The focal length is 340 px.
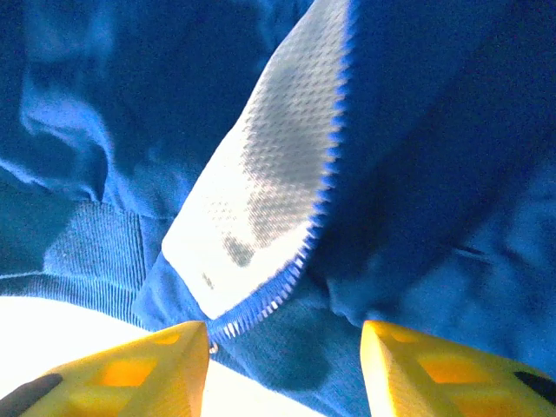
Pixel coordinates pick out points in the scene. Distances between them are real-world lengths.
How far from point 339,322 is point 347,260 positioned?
26mm

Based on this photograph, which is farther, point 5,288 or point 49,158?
point 5,288

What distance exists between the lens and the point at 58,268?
0.161 m

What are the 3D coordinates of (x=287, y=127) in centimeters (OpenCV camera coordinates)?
(0.3, -2.6, 10.5)

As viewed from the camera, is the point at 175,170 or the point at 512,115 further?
the point at 175,170

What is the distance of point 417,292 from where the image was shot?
11.3cm

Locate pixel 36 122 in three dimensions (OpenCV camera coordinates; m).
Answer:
(-0.102, -0.038, 0.141)

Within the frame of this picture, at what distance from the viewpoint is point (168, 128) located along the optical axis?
4.89 inches

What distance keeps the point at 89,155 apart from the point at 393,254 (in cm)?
12.4

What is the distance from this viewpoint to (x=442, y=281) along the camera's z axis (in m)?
0.110

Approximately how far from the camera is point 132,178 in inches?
5.03

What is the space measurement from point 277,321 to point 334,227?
0.044 meters

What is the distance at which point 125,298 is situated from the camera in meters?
0.162

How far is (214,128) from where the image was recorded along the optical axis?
0.399 feet

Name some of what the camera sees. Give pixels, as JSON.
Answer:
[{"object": "zipper", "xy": [300, 255]}]

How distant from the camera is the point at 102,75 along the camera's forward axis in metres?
0.126

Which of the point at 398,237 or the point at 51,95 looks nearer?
the point at 398,237
